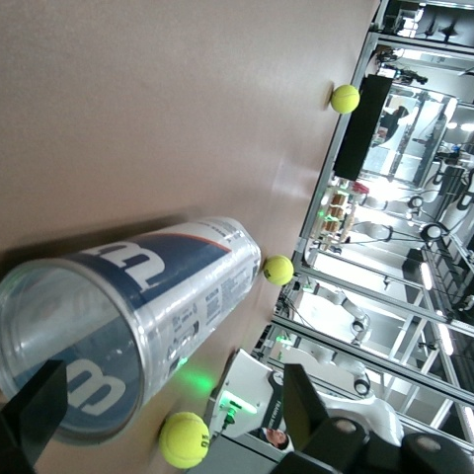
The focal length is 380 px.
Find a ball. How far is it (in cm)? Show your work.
Position in the image: (184, 436)
Endpoints: (159, 440), (208, 440)
Size in the image = 208 − 159 = 49 px
Real size ≈ 6.3 cm
Distance = focal length × real size / size in the image = 380 × 6.3 / 49 = 48.9 cm
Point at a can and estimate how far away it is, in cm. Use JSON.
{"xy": [122, 310], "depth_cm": 14.0}
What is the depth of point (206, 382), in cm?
69.6
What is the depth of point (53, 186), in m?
0.166
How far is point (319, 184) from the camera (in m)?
1.897
